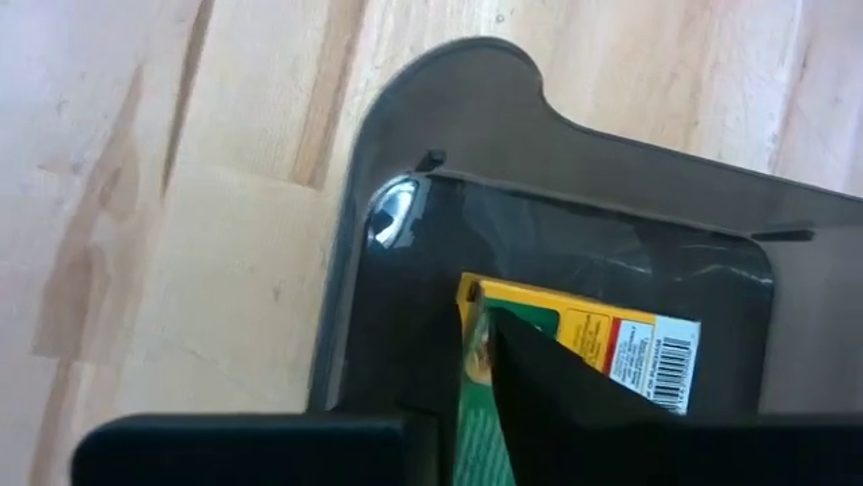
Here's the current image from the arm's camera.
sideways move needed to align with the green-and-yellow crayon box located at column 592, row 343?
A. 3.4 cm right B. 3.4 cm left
A
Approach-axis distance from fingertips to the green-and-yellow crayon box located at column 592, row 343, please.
0.9 cm
